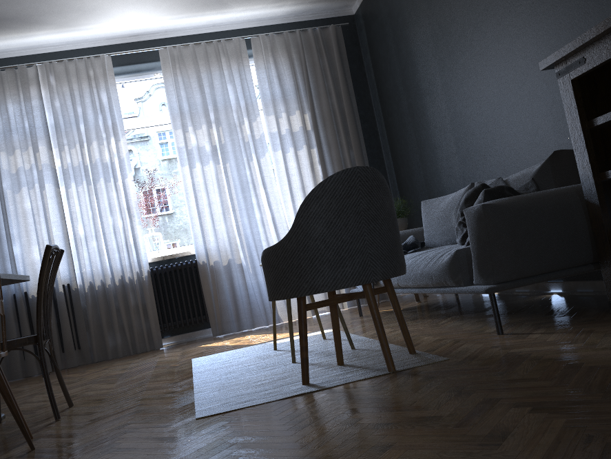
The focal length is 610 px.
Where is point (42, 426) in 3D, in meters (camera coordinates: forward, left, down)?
(2.69, 1.18, 0.88)

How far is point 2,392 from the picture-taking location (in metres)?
2.22

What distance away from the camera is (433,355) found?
2541 mm

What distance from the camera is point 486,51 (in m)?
4.09

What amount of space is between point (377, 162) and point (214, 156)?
66.0 inches

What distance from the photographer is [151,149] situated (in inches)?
239

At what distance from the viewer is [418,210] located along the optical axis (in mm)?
5687

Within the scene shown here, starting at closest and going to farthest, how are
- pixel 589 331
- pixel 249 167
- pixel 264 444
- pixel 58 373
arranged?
pixel 264 444 < pixel 589 331 < pixel 58 373 < pixel 249 167

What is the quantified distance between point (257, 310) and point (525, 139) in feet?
9.57

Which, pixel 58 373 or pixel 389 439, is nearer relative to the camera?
pixel 389 439

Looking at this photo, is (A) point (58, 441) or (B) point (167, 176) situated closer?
(A) point (58, 441)

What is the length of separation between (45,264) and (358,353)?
1555 mm

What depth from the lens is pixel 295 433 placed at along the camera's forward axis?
1.76m

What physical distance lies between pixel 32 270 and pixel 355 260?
3.99m

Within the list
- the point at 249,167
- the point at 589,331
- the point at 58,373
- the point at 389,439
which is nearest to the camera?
the point at 389,439

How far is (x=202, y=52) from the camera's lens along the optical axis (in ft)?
19.2

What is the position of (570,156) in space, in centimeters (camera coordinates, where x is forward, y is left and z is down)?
(313, -134, -37)

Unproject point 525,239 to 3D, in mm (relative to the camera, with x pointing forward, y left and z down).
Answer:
(2718, -971, 44)

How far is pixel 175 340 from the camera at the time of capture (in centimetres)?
570

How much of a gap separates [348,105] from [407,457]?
498cm

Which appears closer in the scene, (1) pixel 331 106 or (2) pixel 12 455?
(2) pixel 12 455

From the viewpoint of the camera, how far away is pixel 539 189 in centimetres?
313

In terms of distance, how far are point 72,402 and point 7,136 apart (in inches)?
124
